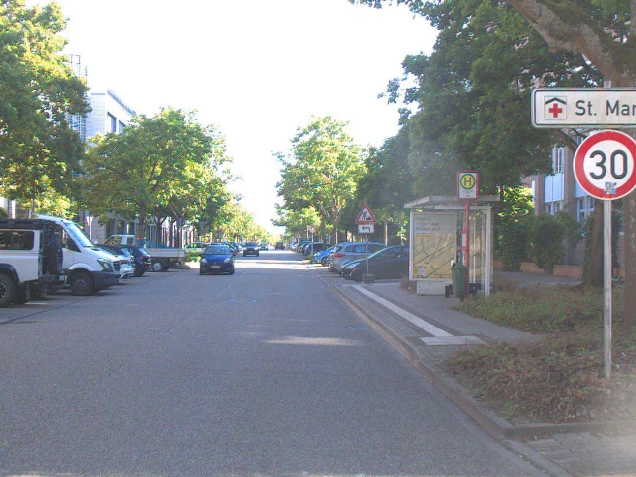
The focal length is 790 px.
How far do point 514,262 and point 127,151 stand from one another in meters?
23.4

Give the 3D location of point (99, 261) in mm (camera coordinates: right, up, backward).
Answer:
(-6731, -674, -24262)

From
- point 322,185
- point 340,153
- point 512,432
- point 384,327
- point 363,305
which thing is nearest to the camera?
point 512,432

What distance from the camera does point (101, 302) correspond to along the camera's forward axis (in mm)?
20956

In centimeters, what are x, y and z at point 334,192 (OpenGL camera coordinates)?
(145, 383, -6931)

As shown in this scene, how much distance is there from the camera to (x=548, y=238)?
36214 millimetres

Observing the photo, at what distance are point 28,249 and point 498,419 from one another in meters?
14.8

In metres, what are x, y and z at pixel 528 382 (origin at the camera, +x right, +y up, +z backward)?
(1.96, -1.28, -7.44)

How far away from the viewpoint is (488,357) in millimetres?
9039

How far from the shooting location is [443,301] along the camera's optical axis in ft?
63.3

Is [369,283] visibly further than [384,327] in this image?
Yes

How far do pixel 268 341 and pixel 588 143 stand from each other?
717cm

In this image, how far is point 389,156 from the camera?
43.5 m

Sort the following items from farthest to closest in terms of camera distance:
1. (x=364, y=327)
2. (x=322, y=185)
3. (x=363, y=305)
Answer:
1. (x=322, y=185)
2. (x=363, y=305)
3. (x=364, y=327)

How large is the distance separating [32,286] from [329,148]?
155 ft

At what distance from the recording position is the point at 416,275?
22583 mm

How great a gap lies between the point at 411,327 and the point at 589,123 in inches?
288

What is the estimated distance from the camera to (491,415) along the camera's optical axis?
734 centimetres

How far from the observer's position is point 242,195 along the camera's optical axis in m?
74.8

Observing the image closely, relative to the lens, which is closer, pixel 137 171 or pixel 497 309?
pixel 497 309

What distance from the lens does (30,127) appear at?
2826cm

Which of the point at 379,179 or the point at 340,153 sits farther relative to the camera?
the point at 340,153

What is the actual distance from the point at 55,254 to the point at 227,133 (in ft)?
182
